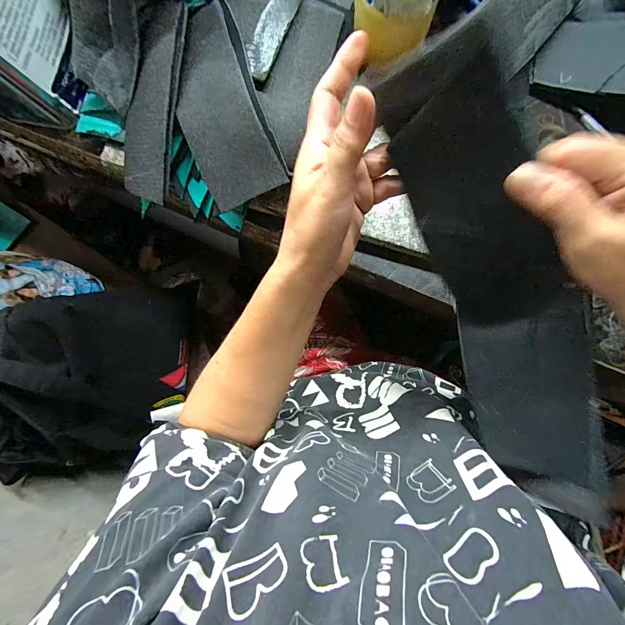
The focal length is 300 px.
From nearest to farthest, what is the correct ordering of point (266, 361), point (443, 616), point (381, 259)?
point (443, 616)
point (266, 361)
point (381, 259)

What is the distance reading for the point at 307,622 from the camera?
0.15 meters

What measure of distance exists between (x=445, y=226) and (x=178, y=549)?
10.13 inches

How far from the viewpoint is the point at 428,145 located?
18.0cm

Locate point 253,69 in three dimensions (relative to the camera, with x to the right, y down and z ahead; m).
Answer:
(-0.052, -0.220, 0.276)

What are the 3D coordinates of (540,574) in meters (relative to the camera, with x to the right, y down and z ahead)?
(0.128, 0.146, 0.164)

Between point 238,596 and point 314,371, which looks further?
point 314,371

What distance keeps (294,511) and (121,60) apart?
1.419 feet

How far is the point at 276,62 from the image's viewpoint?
284mm

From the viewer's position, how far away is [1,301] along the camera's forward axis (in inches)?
17.57

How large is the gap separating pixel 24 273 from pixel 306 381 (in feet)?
1.54

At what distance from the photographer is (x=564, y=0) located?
0.30m

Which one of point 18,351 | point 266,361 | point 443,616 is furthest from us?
point 18,351

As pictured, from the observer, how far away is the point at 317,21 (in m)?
0.29

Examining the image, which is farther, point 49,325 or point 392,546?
point 49,325

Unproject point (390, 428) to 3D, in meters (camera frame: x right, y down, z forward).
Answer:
(0.081, 0.119, 0.309)

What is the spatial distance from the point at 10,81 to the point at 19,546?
553 millimetres

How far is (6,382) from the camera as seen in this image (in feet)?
1.30

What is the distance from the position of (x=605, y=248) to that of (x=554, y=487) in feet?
0.63

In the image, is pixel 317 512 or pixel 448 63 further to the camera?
pixel 317 512

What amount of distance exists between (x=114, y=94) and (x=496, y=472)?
1.631 feet

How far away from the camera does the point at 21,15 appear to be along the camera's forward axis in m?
0.31

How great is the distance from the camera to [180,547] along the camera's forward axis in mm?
178
